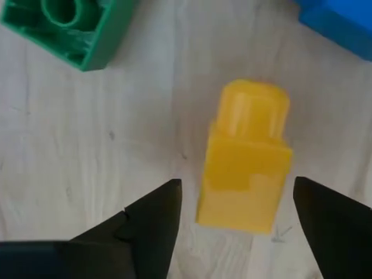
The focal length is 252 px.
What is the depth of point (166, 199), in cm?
8.4
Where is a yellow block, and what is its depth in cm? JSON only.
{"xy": [245, 159], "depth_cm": 8.9}
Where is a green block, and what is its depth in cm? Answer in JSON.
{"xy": [68, 27], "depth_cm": 8.7}
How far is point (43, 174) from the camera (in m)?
0.13
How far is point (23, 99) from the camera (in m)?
0.12
